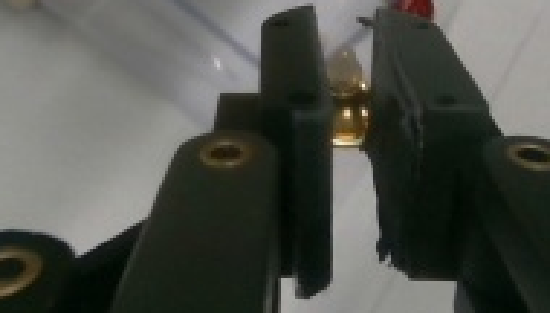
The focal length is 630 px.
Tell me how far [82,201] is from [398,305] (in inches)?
3.85

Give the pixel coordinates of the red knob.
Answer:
[418, 1]

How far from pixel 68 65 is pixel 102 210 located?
51 millimetres

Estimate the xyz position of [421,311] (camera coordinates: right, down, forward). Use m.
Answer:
(0.043, 0.045, 0.185)

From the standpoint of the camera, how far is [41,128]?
197 mm

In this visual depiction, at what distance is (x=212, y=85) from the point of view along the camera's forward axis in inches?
8.09

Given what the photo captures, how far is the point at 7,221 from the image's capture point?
185mm

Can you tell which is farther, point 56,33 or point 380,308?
point 56,33

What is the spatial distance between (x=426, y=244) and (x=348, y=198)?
114 mm

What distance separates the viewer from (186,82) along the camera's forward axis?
20.6 cm

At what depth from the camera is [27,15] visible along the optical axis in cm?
21.2

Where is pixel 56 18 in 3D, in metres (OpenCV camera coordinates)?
(-0.073, -0.047, 0.212)

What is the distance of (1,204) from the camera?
187 mm

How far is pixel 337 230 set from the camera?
19.3cm

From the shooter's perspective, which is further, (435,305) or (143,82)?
(143,82)

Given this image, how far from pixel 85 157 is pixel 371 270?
9.3 centimetres

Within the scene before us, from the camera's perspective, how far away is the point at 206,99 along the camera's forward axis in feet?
0.670
